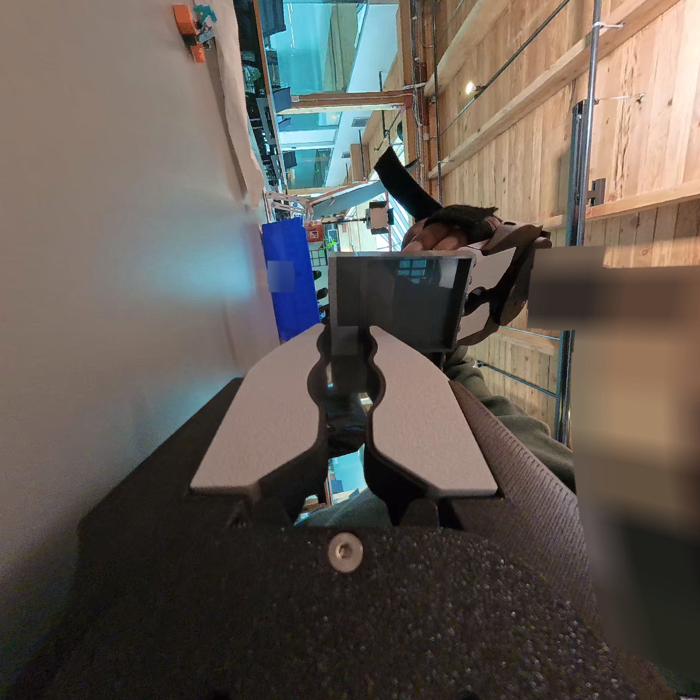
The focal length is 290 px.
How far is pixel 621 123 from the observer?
2307 millimetres

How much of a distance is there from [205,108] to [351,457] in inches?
193.15

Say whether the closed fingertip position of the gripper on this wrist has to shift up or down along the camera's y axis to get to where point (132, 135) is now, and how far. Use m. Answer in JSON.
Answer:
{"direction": "up", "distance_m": 0.092}

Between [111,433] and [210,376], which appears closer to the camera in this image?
[111,433]

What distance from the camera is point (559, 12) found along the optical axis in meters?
2.695

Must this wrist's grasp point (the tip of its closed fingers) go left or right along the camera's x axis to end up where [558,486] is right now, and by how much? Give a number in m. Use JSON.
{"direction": "right", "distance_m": 0.047}

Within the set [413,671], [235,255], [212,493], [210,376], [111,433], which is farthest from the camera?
[235,255]

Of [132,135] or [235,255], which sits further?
[235,255]

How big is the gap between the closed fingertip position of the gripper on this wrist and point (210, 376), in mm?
107

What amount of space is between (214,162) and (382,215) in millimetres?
3186

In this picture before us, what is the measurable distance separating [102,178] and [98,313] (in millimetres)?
56

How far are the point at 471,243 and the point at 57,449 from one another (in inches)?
8.54

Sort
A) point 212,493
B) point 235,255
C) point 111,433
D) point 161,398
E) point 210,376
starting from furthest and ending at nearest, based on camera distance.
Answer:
point 235,255
point 210,376
point 161,398
point 111,433
point 212,493

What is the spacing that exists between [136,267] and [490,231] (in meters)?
0.198

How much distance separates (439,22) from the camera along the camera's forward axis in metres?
4.439

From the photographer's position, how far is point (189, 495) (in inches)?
2.39

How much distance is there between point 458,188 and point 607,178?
252.7cm

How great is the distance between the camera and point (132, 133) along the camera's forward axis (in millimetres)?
141

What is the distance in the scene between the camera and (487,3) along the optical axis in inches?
125.88

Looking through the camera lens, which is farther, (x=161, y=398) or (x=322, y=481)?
(x=161, y=398)

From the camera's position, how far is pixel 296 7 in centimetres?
456.2

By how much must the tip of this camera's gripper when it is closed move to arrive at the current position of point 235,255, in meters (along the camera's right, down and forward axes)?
(-0.128, -0.097, 0.187)

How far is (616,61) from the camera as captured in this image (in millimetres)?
2284

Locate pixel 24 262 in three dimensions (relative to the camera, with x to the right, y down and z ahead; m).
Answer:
(-0.083, -0.022, 0.075)

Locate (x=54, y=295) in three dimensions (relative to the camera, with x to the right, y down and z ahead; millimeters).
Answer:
(-83, -15, 82)

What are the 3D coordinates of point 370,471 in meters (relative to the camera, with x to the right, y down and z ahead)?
(0.005, 0.031, 0.075)

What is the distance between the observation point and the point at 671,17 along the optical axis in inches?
76.39
